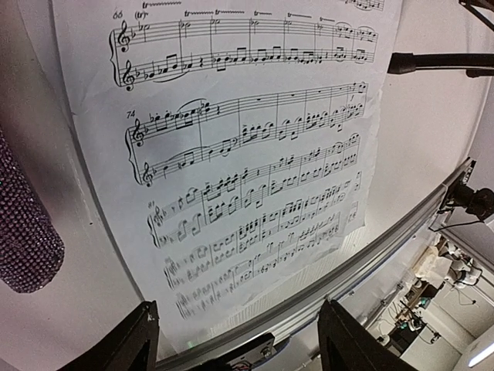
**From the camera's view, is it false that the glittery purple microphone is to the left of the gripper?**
no

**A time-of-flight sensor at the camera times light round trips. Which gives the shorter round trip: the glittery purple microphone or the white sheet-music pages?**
the glittery purple microphone

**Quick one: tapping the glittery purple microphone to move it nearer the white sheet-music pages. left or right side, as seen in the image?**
left

